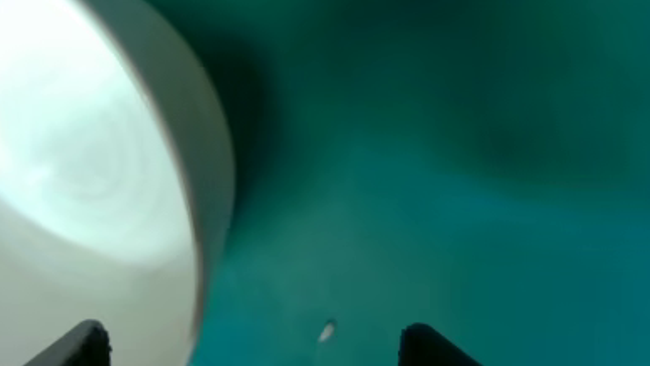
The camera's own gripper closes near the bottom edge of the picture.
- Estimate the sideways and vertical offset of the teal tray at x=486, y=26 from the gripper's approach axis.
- right by 1.9 inches, then up by 1.9 inches
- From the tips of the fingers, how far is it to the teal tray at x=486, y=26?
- 3.1 inches
